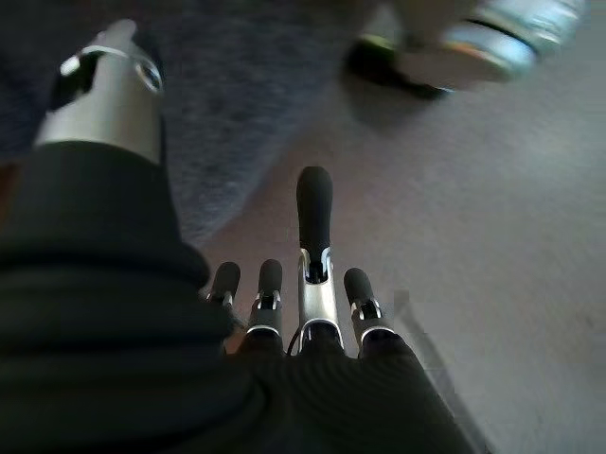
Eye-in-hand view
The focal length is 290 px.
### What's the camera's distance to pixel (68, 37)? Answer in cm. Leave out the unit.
25.8

